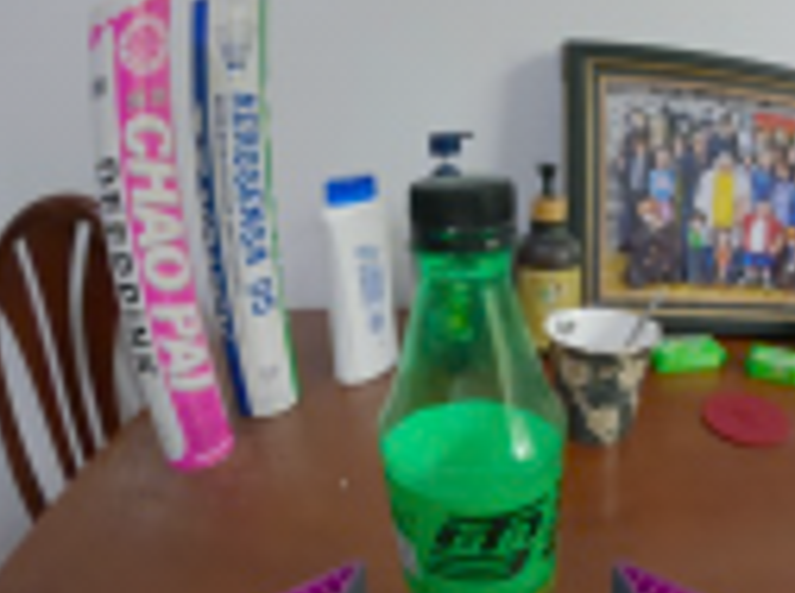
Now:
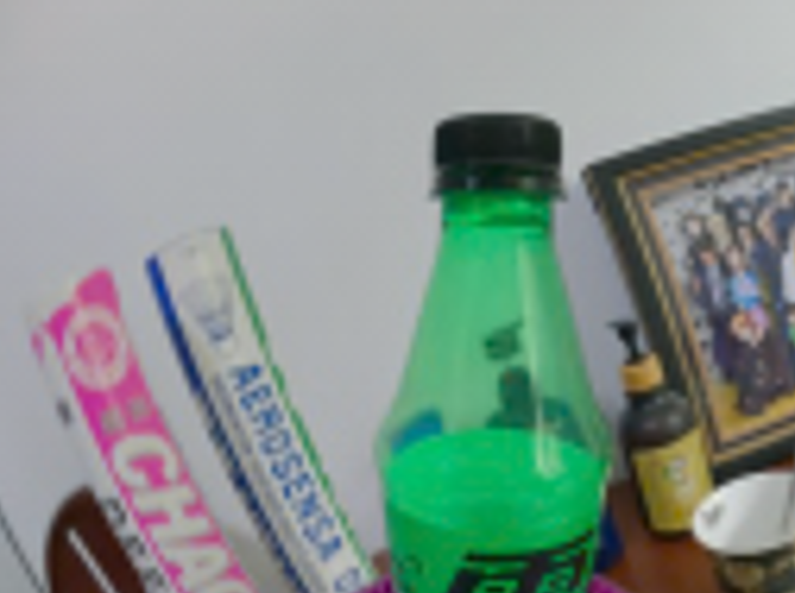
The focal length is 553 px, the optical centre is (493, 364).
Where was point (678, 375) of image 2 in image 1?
[580, 223]
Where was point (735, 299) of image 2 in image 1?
[649, 187]
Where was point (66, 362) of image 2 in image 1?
[117, 49]
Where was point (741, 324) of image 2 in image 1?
[648, 209]
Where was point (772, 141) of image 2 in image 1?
[733, 82]
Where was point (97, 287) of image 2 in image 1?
[159, 3]
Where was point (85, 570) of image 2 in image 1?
[20, 277]
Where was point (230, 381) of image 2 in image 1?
[229, 101]
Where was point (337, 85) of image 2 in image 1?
out of view
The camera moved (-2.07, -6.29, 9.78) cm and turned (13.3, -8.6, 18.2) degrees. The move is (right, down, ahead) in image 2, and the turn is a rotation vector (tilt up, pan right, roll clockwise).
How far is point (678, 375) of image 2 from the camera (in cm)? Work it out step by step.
Same point in image 1: (580, 223)
Lens distortion: small
With the camera's turn undone = (580, 223) rotated by (-13.3, 8.6, -18.2) degrees = (633, 317)
Disparity in y = 317 - 375 = -58 px
Pixels from centre = 317 - 364 = -47 px
Depth = (focal length × move down - pixels from centre × move ahead) / disparity = (553 × (-6.29) - (-47) × 9.78) / (-58) = (-3478.37 - (-459.66)) / (-58) = -3018.71 / (-58) = 52.0 cm
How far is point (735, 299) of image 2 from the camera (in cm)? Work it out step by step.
Same point in image 1: (649, 187)
Lens distortion: too large to triangulate
Depth ≈ 52.5 cm
